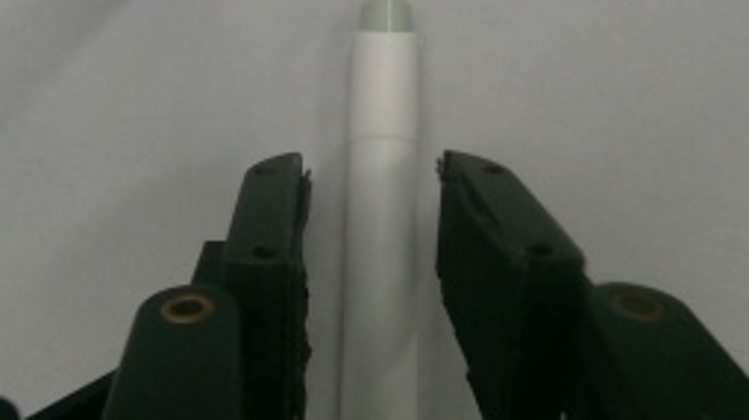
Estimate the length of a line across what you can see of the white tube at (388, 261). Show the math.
Physical size ≈ 1.1 cm
Edges: (345, 261), (412, 261)
Size in the image = 412 - 345 = 67 px
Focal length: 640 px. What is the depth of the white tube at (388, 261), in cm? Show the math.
Depth = focal length × physical size / size in the image = 640 × 1.1 / 67 = 10.5 cm
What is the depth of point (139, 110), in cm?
12.5
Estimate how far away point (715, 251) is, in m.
0.120
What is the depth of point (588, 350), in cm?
6.7
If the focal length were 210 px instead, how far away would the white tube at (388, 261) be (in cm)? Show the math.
Depth = focal length × physical size / size in the image = 210 × 1.1 / 67 = 3.4 cm
